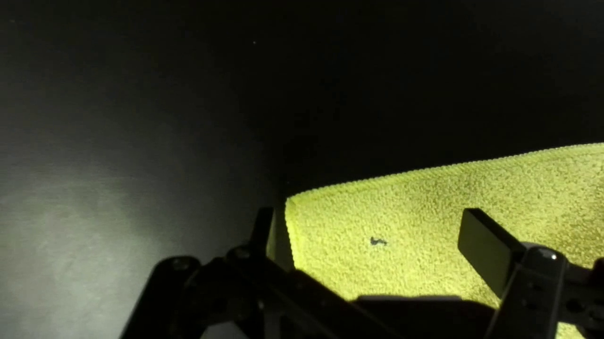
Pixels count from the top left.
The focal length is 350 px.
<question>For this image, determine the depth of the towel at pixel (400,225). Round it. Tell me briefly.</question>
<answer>The depth is 0.18 m.</answer>
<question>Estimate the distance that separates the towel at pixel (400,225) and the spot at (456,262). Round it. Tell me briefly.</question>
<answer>Looks like 0.04 m.</answer>
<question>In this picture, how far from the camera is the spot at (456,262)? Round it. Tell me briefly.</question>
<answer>0.19 m or so.</answer>
